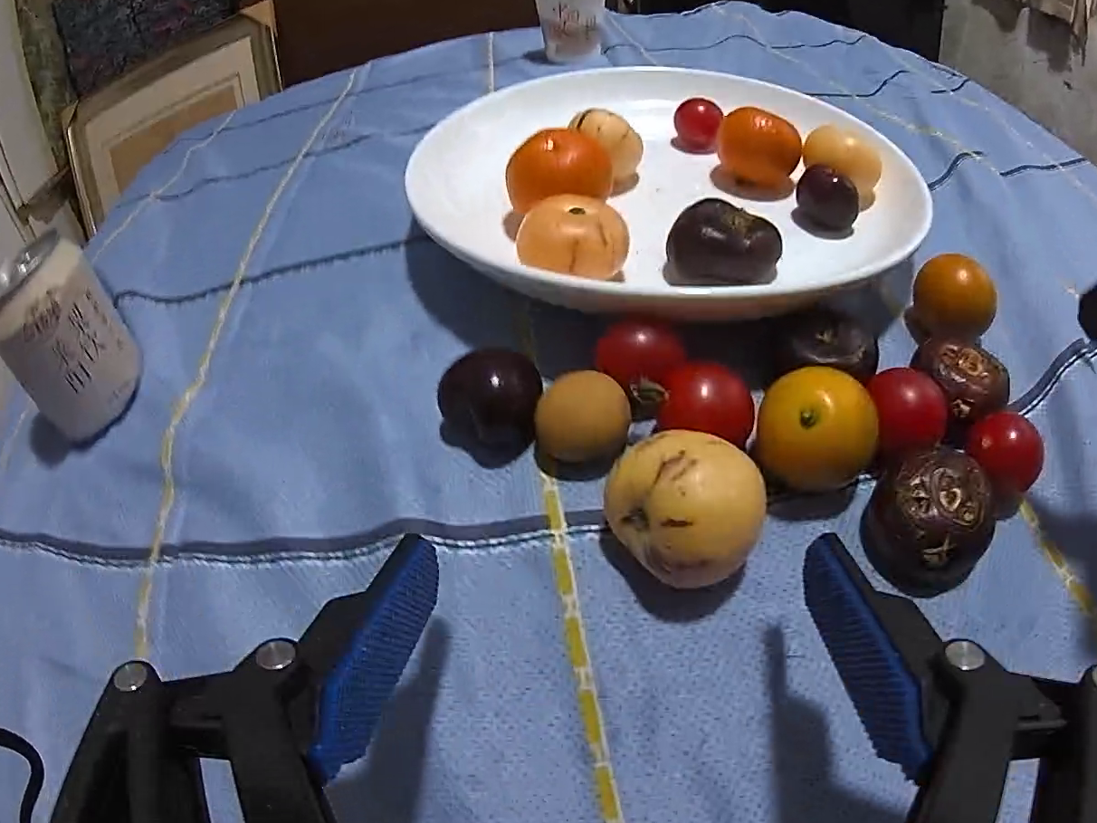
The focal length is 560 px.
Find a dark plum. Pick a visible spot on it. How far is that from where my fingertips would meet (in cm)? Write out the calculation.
Where the fingertips would meet: at (618, 544), depth: about 13.1 cm
Dark plum: at (490, 396), depth: about 16.5 cm
Forward = object depth - fingertip depth = 16.5 - 13.1 = 3.4 cm
Right of the fingertips: about -3.9 cm
Down from the fingertips: about -3.6 cm
Straight-line distance = sqrt(forward^2 + right^2 + down^2) = sqrt(3.4^2 + (-3.9)^2 + (-3.6)^2) = 6.3 cm
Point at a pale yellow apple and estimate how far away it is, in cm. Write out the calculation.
Pixel: (687, 509)
Edges: (630, 447), (745, 562)
Span in the image = sqrt((745 - 630)^2 + (562 - 447)^2) = 163 px
Physical span: about 4.0 cm
Depth = focal length * physical span / span in the image = 560 * 4.0 / 163 = 13.7 cm
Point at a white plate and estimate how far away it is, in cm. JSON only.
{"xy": [465, 201], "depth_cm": 25.0}
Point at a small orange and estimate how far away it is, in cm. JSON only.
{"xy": [954, 296], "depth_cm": 19.1}
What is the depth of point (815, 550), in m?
0.108
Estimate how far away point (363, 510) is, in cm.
16.1
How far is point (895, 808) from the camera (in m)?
0.100
